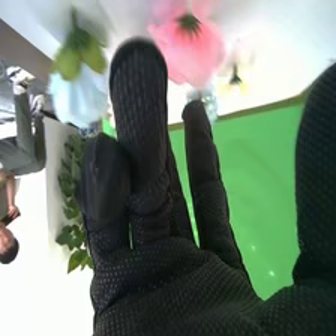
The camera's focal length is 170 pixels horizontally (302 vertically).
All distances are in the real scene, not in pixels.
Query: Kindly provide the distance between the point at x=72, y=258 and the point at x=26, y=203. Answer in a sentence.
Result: From the point at x=72, y=258 to the point at x=26, y=203 it is 0.75 metres.
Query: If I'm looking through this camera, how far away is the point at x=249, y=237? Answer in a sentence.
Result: The range from the camera to the point at x=249, y=237 is 1.16 metres.
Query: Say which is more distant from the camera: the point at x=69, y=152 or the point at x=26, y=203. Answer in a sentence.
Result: As for the point at x=69, y=152 and the point at x=26, y=203, the farther away is the point at x=69, y=152.
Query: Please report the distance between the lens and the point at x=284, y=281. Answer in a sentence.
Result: The point at x=284, y=281 appears at a camera distance of 1.12 metres.
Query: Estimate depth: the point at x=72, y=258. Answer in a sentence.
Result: The z-distance from the camera to the point at x=72, y=258 is 2.58 metres.
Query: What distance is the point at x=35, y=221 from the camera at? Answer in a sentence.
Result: Looking through the camera, the point at x=35, y=221 is about 2.34 metres away.
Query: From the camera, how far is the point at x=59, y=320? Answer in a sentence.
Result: From the viewpoint of this photo, the point at x=59, y=320 is 2.48 metres away.
